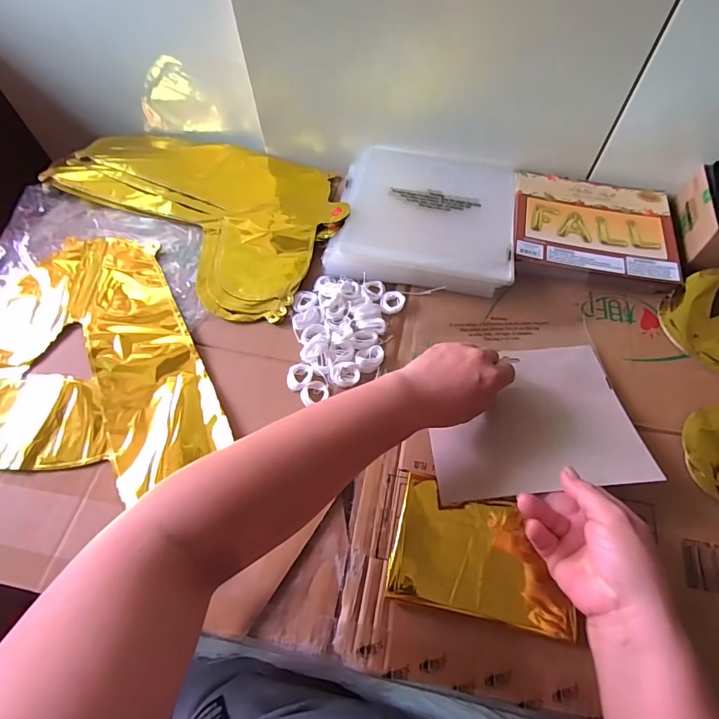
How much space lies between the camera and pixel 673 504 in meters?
0.384

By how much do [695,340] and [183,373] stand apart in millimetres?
569

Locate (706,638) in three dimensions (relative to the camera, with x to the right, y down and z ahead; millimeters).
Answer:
(287, 231, 340)

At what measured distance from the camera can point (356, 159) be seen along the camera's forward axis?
61.8cm

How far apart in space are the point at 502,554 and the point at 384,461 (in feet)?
0.428

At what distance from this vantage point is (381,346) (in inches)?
18.68

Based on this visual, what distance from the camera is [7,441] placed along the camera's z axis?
1.435ft

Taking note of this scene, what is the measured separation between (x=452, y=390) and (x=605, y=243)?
12.78 inches

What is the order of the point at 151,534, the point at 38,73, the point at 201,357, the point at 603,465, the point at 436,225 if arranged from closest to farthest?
the point at 151,534, the point at 603,465, the point at 201,357, the point at 436,225, the point at 38,73

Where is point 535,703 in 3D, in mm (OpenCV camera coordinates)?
(137, 266, 323)

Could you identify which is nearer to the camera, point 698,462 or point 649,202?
point 698,462

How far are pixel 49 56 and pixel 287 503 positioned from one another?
102.2 centimetres

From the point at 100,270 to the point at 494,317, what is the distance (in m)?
0.477

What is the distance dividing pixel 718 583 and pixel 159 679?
0.437 m

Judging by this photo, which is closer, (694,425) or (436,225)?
(694,425)

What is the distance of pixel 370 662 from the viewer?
0.342m

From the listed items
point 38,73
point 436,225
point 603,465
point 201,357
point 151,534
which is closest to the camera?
point 151,534

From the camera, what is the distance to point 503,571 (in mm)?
358

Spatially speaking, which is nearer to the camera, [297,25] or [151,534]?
[151,534]

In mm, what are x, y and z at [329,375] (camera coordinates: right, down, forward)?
(-30, 17, 452)

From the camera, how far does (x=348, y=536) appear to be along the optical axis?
0.387 metres

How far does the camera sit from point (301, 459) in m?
0.296

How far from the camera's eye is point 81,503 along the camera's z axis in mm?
406
